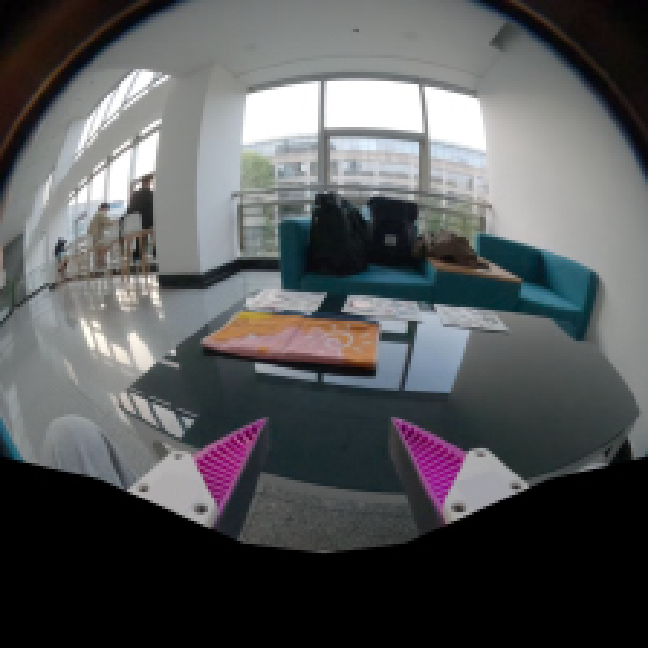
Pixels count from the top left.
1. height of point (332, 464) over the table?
~0.0 cm
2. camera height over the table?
~24.7 cm
